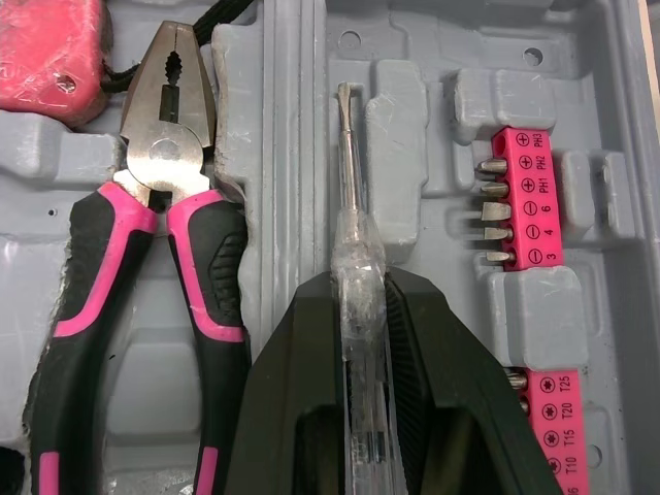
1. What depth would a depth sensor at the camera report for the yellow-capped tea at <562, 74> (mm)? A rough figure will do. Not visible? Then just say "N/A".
N/A
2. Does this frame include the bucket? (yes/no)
no
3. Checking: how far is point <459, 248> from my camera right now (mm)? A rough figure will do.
136 mm
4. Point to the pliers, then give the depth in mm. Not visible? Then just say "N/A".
<165, 114>, 120 mm
